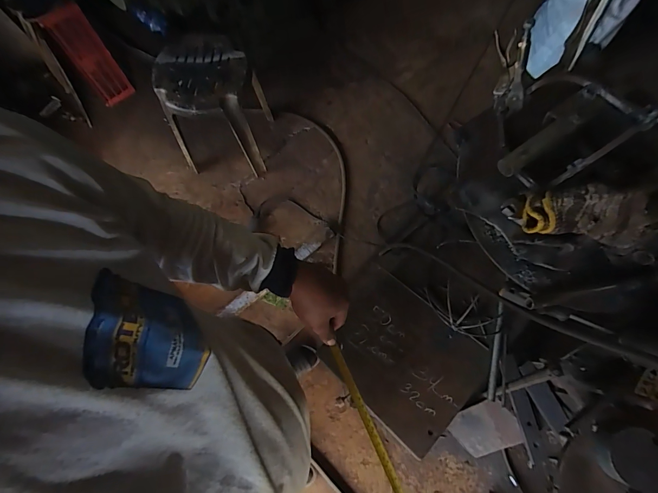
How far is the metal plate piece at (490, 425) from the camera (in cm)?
109.8
